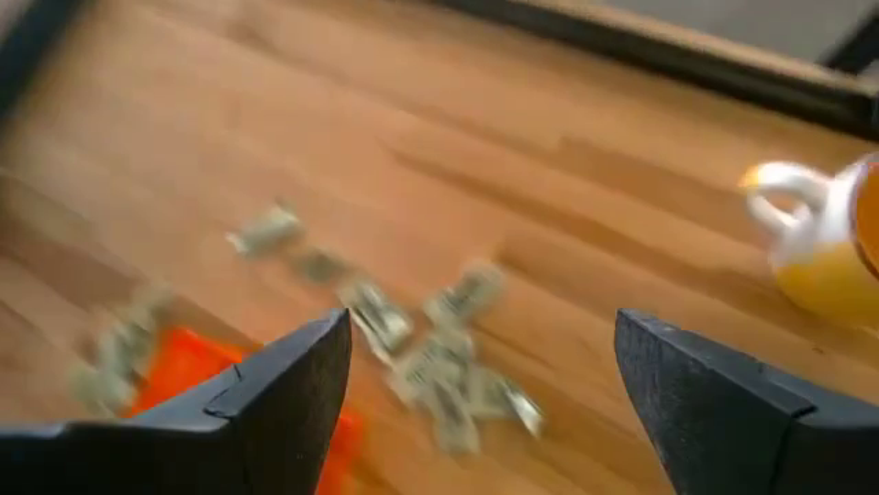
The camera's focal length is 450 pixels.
Operator: Is the gap between the fingertips and the orange-yellow cup @ [824, 235] smaller than 130 mm?
Robot: No
